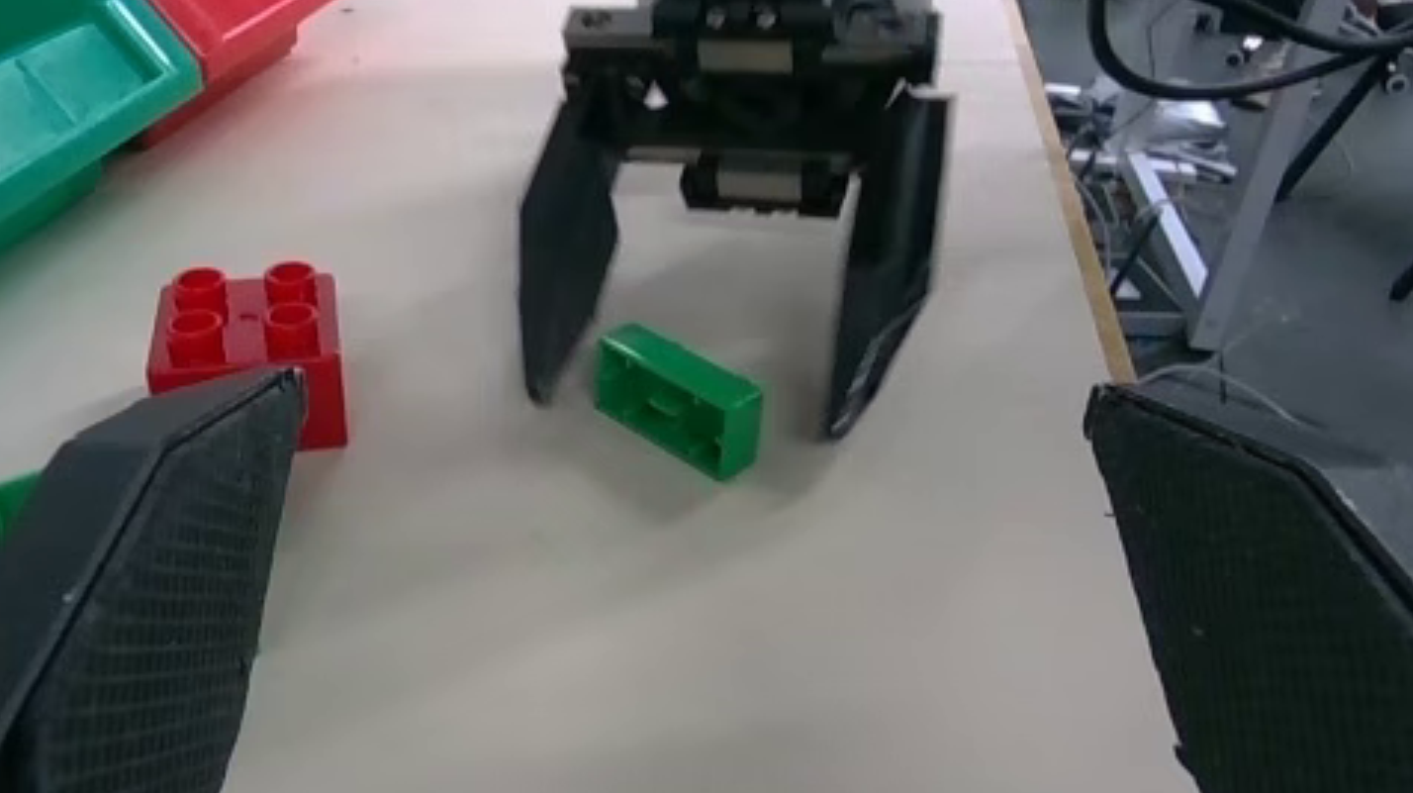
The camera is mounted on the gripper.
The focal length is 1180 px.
**Question:** the green block @ 699,411, width
Answer in a sentence.
**Answer:** I'd put it at 18 millimeters.

**Question:** Can u tell how long the green block @ 699,411 is
Answer in a sentence.
**Answer:** My estimate is 36 millimeters.

**Question:** how far away is the green block @ 699,411 from the camera in this shot
Answer in a sentence.
**Answer:** I'd say 213 millimeters.

